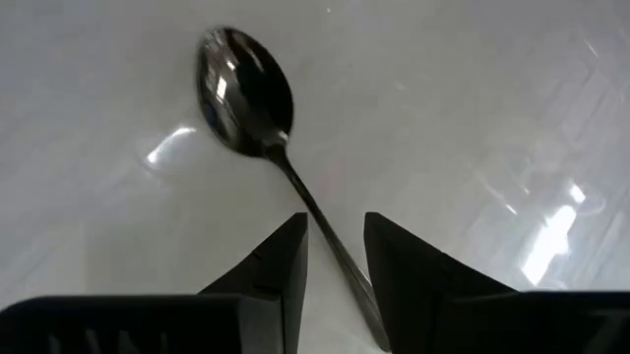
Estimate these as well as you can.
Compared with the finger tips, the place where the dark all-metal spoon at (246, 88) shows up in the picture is higher.
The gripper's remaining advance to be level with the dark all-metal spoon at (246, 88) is 43 millimetres.
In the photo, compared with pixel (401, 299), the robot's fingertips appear higher.
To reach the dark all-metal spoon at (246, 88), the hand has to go left.
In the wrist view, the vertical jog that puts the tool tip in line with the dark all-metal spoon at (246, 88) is 43 millimetres up.
